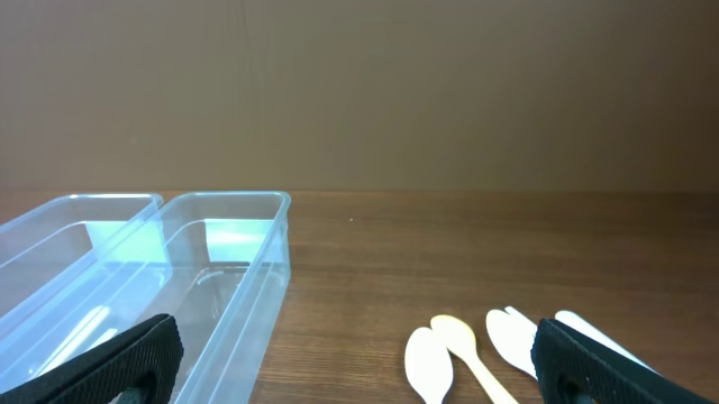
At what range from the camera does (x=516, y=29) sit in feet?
1.62

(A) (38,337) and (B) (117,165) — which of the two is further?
(B) (117,165)

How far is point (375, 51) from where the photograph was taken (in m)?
0.53

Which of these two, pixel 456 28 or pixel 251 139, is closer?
pixel 456 28

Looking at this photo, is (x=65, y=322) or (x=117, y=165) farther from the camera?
(x=117, y=165)

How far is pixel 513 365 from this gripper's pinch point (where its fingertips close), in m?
0.26

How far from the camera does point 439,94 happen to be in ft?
1.79

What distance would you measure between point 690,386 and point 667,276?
0.510ft

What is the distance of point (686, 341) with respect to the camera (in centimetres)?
31.3

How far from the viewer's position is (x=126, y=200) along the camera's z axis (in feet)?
1.32

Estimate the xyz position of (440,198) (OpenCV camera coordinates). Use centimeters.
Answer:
(13.7, -0.4, 59.2)

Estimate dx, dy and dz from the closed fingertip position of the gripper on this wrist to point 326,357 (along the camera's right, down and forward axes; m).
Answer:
(-0.025, 0.100, 0.217)

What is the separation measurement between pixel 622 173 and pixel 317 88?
499 millimetres

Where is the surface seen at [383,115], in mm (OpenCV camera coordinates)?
(43, -134, 569)

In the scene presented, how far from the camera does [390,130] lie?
0.58 meters

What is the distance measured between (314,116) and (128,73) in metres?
0.30

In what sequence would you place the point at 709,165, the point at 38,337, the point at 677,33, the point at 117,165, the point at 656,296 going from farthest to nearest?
the point at 117,165 > the point at 709,165 > the point at 677,33 > the point at 656,296 > the point at 38,337

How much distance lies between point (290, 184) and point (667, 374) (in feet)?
1.75

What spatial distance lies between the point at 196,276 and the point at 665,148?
687mm

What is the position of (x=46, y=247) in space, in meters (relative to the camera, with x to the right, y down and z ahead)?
(-0.331, 0.050, 0.385)

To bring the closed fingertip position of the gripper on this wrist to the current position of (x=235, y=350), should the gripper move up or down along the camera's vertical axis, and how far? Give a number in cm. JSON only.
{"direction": "down", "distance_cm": 6.6}

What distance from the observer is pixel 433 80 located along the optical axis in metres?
0.54

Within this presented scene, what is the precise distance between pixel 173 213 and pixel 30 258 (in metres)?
0.15

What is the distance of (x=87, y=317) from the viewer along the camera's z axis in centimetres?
34.5

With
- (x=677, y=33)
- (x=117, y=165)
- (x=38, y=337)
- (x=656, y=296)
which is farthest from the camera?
(x=117, y=165)

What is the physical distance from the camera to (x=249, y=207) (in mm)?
400

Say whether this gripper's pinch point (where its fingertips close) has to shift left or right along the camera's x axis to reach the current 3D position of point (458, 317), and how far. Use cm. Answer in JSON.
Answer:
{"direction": "right", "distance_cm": 9.9}
